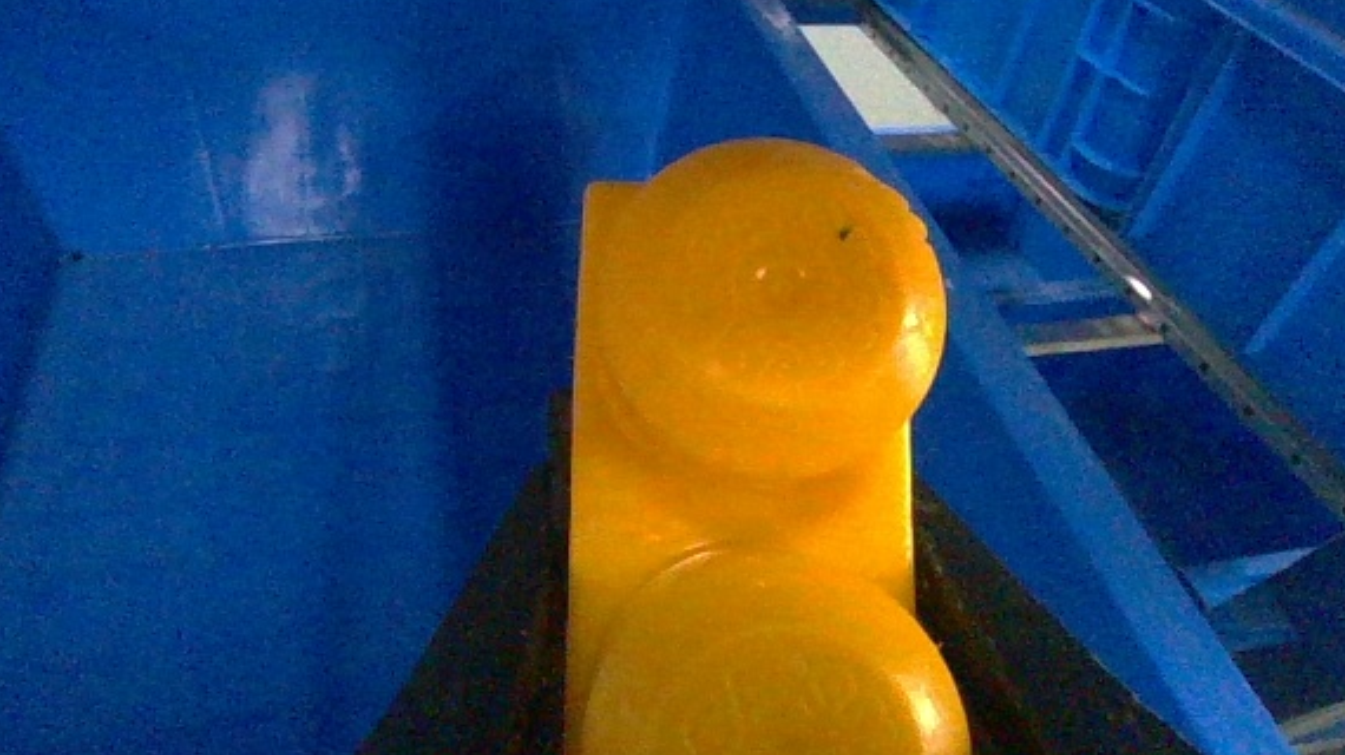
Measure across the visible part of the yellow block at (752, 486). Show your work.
Real span ≈ 2.8 cm
Opposite edges: (572, 486), (909, 486)
Span in the image = 909 - 572 = 337 px
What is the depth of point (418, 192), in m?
0.50
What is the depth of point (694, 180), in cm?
7.5
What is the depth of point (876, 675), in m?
0.06
